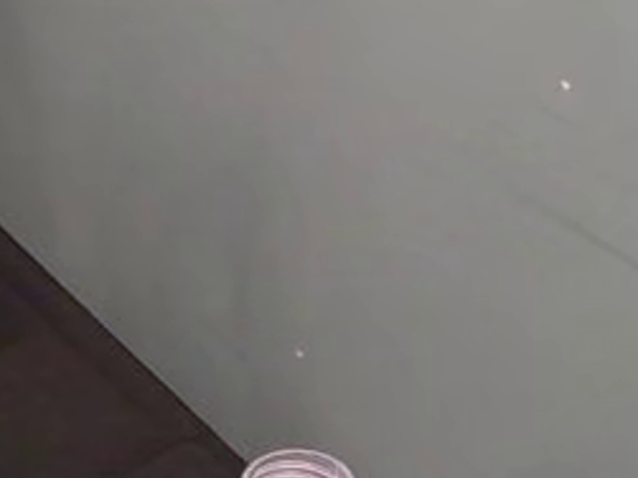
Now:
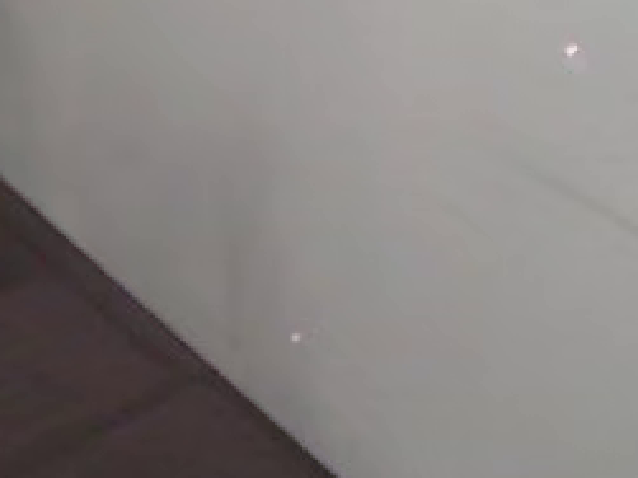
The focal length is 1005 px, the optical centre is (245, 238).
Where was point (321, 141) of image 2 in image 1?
[323, 165]
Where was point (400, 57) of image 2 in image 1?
[399, 86]
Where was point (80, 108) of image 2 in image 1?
[87, 124]
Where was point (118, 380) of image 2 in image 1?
[111, 440]
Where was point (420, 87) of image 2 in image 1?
[419, 117]
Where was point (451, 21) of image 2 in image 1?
[448, 53]
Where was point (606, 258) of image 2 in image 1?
[600, 289]
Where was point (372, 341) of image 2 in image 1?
[373, 362]
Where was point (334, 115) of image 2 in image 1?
[335, 141]
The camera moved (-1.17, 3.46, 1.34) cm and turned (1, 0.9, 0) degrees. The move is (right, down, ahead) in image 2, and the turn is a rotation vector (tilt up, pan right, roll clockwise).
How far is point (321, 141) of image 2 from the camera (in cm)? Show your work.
In image 1: (323, 165)
Lens distortion: small
Corrected for the turn = (323, 165) rotated by (-1, -0.9, 0) degrees = (307, 183)
Disparity in y = 183 − 141 = 42 px
Pixels from centre = 183 − 238 = -55 px
Depth = (focal length × move down − pixels from centre × move ahead) / disparity = (1005 × 3.46 − (-55) × 1.34) / 42 = (3477.3 − (-73.7)) / 42 = 3551 / 42 = 84.5 cm
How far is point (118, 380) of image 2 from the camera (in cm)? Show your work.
In image 1: (111, 440)
Lens distortion: small
Corrected for the turn = (111, 440) rotated by (-1, -0.9, 0) degrees = (94, 459)
Disparity in y = 459 − 380 = 79 px
Pixels from centre = 459 − 238 = 221 px
Depth = (focal length × move down − pixels from centre × move ahead) / disparity = (1005 × 3.46 − 221 × 1.34) / 79 = (3477.3 − 296.14) / 79 = 3181.16 / 79 = 40.3 cm
